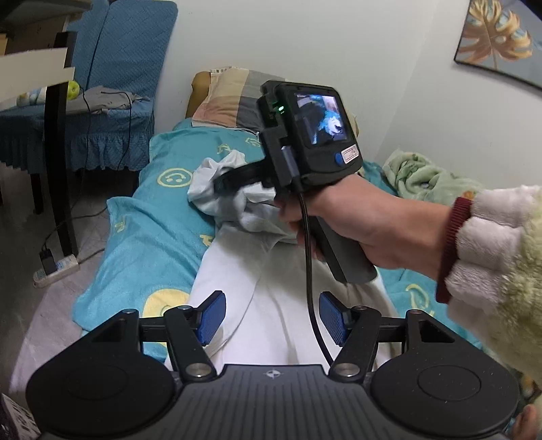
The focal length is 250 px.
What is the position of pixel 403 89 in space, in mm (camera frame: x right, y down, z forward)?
(803, -910, 1203)

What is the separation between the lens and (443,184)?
2.134 feet

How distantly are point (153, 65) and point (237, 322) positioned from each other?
125.2cm

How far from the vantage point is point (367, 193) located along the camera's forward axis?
0.621ft

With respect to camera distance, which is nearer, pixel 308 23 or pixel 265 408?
pixel 265 408

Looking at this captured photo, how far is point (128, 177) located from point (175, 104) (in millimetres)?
434

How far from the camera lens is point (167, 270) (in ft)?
0.940

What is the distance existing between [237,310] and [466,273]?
201 millimetres

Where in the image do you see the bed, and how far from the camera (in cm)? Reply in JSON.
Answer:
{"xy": [153, 229], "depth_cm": 33.6}

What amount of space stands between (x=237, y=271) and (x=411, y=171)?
2.868ft

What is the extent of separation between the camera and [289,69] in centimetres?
106.0

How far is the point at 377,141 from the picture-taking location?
4.613 feet

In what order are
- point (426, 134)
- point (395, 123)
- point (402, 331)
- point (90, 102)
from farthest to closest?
1. point (395, 123)
2. point (426, 134)
3. point (90, 102)
4. point (402, 331)

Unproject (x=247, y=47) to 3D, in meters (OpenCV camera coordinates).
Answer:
(-0.121, -0.920, 0.962)

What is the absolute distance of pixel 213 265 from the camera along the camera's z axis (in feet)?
0.915

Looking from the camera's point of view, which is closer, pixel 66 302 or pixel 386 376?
pixel 386 376

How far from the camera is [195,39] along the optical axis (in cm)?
89.6

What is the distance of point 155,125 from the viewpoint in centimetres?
114.2
